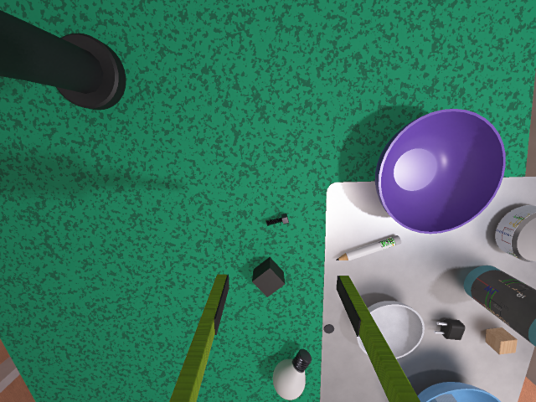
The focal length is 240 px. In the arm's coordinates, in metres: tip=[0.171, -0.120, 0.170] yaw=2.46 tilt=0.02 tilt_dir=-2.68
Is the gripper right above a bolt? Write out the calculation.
Bolt: at (278, 220)
Where the gripper would land: (273, 199)
Gap right in the picture: about 0.007 m
Gap up in the picture: about -0.031 m
Picture right, in the arm's axes = (cos(yaw), sin(yaw)) = (cos(2.46), sin(2.46)) = (-0.777, 0.630)
Picture up, in the arm's axes = (-sin(yaw), cos(yaw)) = (-0.630, -0.777)
Move = gap right * picture right + gap up * picture up = 0.007 * (-0.777, 0.630) + (-0.031) * (-0.630, -0.777) = (0.014, 0.028) m
New position = tip + move = (0.171, -0.120) + (0.014, 0.028) = (0.185, -0.092) m
Length of the move = sqrt(0.014^2 + 0.028^2) = 0.031 m
Lined up (within 0.02 m)? 0.031 >= 0.02, so no
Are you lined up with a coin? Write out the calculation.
Coin: at (328, 328)
Where the gripper would land: (273, 199)
Gap right in the picture: about 0.103 m
Gap up in the picture: about -0.242 m
Picture right, in the arm's axes = (cos(yaw), sin(yaw)) = (cos(2.46), sin(2.46)) = (-0.777, 0.630)
Picture up, in the arm's axes = (-sin(yaw), cos(yaw)) = (-0.630, -0.777)
Move = gap right * picture right + gap up * picture up = 0.103 * (-0.777, 0.630) + (-0.242) * (-0.630, -0.777) = (0.072, 0.253) m
New position = tip + move = (0.171, -0.120) + (0.072, 0.253) = (0.243, 0.133) m
Length of the move = sqrt(0.072^2 + 0.253^2) = 0.263 m
Lined up (within 0.02 m)? 0.263 >= 0.02, so no
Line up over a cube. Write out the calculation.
Cube: at (268, 276)
Where the gripper would land: (273, 199)
Gap right in the picture: about -0.008 m
Gap up in the picture: about -0.114 m
Picture right, in the arm's axes = (cos(yaw), sin(yaw)) = (cos(2.46), sin(2.46)) = (-0.777, 0.630)
Picture up, in the arm's axes = (-sin(yaw), cos(yaw)) = (-0.630, -0.777)
Move = gap right * picture right + gap up * picture up = -0.008 * (-0.777, 0.630) + (-0.114) * (-0.630, -0.777) = (0.078, 0.084) m
New position = tip + move = (0.171, -0.120) + (0.078, 0.084) = (0.249, -0.036) m
Length of the move = sqrt(0.078^2 + 0.084^2) = 0.115 m
Lined up to begin with (within 0.02 m)? 0.115 >= 0.02, so no
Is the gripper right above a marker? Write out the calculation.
Marker: at (370, 248)
Where the gripper would land: (273, 199)
Gap right in the picture: about 0.156 m
Gap up in the picture: about -0.077 m
Picture right, in the arm's axes = (cos(yaw), sin(yaw)) = (cos(2.46), sin(2.46)) = (-0.777, 0.630)
Picture up, in the arm's axes = (-sin(yaw), cos(yaw)) = (-0.630, -0.777)
Move = gap right * picture right + gap up * picture up = 0.156 * (-0.777, 0.630) + (-0.077) * (-0.630, -0.777) = (-0.073, 0.158) m
New position = tip + move = (0.171, -0.120) + (-0.073, 0.158) = (0.098, 0.038) m
Length of the move = sqrt((-0.073)^2 + 0.158^2) = 0.174 m
Lined up (within 0.02 m)? 0.174 >= 0.02, so no
